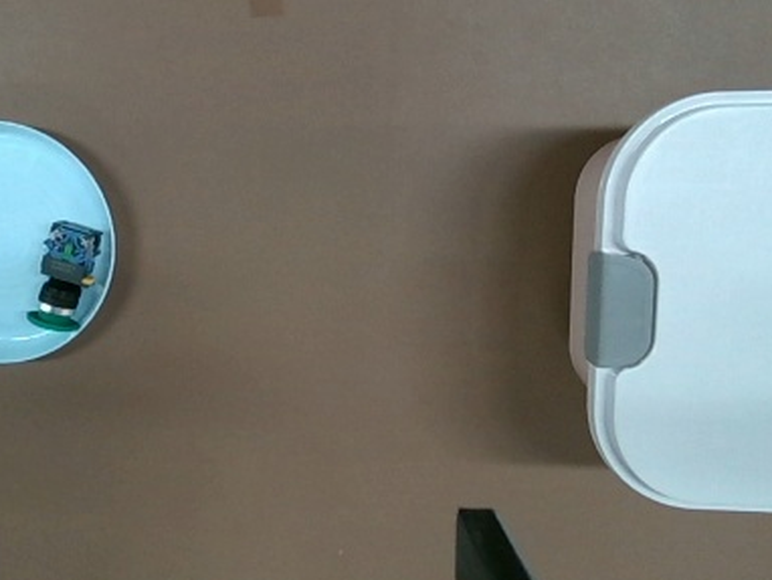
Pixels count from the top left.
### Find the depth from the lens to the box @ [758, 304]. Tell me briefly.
42.5 centimetres.

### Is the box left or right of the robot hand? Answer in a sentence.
The answer is right.

